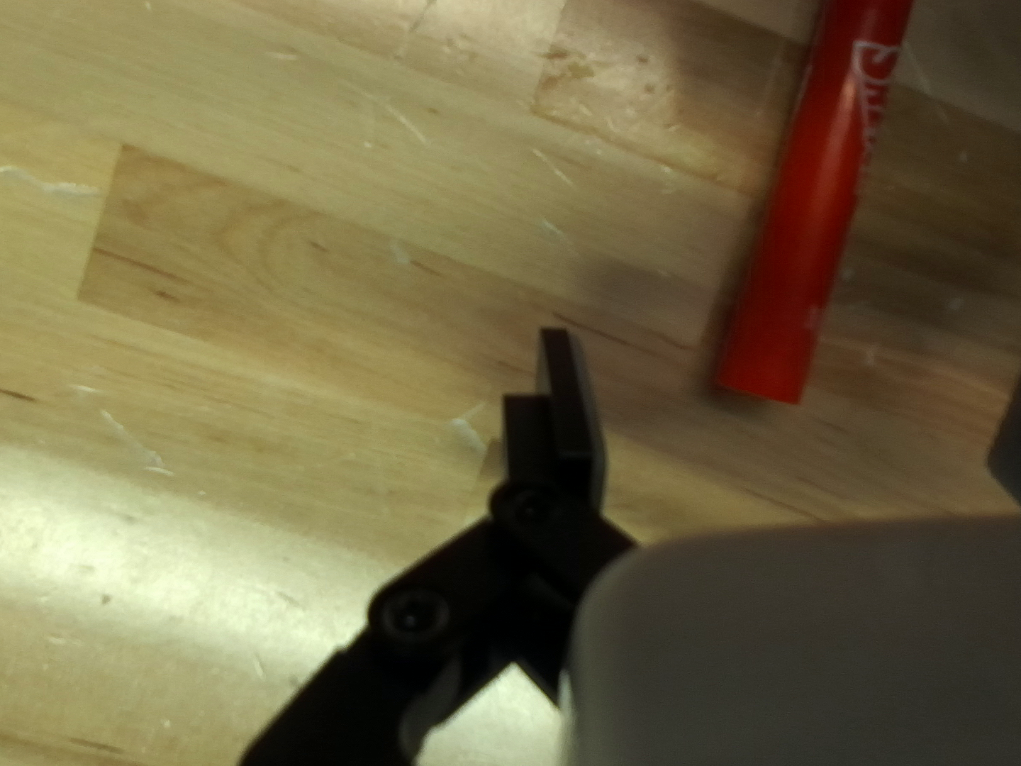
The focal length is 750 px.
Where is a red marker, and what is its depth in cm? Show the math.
Location: (810, 228)
Edge pixels: (774, 183), (856, 206)
Apparent span = √((856 - 774)² + (206 - 183)²) = 85 px
Actual span ≈ 1.8 cm
Distance = focal length × actual span / apparent span = 750 × 1.8 / 85 = 15.9 cm
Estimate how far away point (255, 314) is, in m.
0.166
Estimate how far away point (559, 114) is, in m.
0.165
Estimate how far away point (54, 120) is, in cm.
15.9
